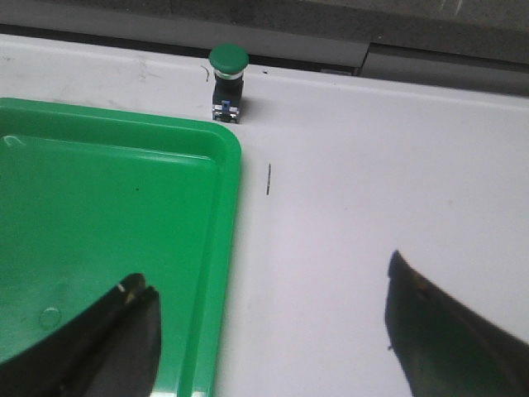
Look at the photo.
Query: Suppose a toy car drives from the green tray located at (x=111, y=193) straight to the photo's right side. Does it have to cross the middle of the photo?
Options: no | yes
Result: yes
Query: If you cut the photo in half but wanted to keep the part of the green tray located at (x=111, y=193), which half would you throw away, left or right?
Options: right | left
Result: right
